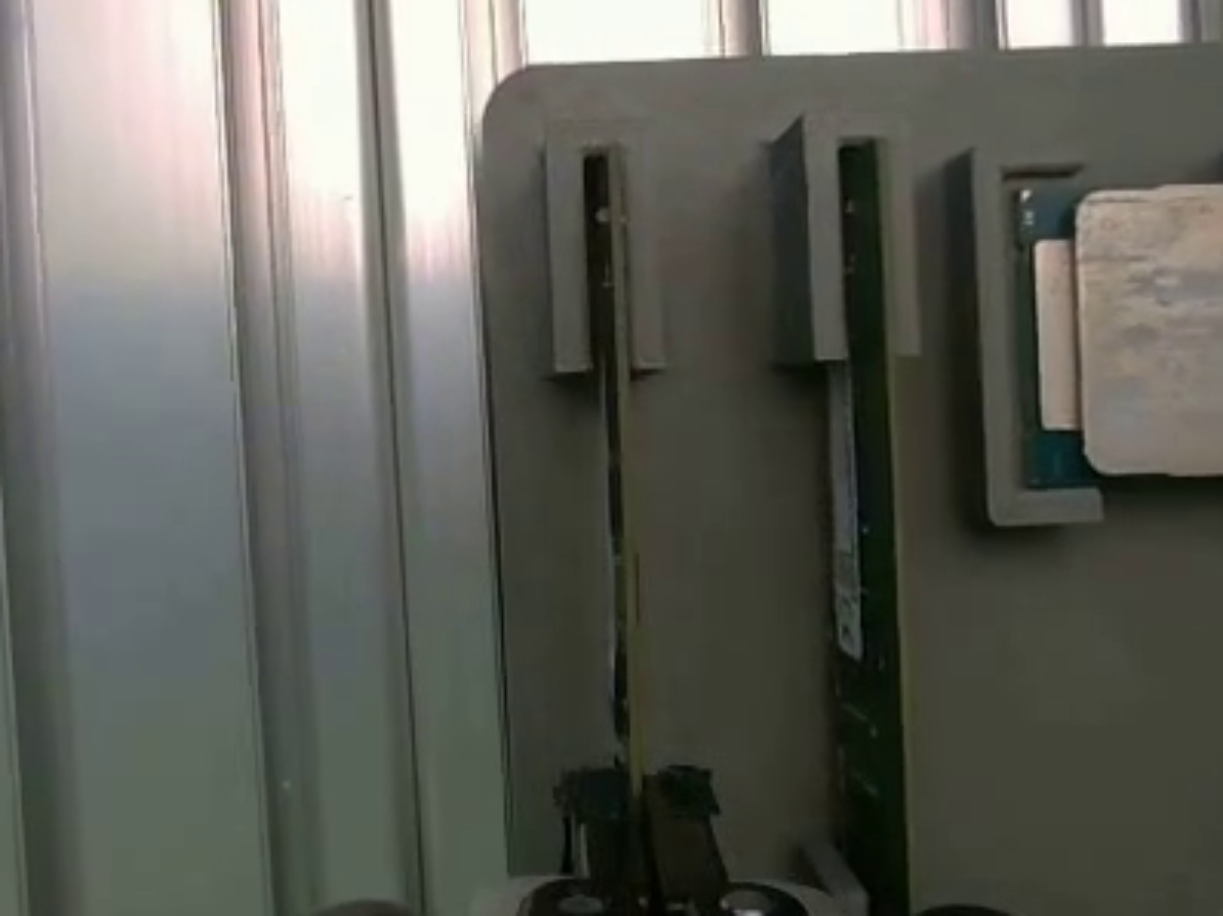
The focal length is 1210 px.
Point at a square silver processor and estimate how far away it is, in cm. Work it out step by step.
Position in the image: (1212, 287)
Endpoints: (1209, 184), (1218, 473)
Apparent size = √((1218 - 1209)² + (473 - 184)²) = 289 px
Real size ≈ 4.3 cm
Depth = focal length × real size / apparent size = 1210 × 4.3 / 289 = 18.0 cm
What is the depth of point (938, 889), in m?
0.190
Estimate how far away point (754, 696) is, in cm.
18.9
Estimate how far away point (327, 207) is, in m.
0.197
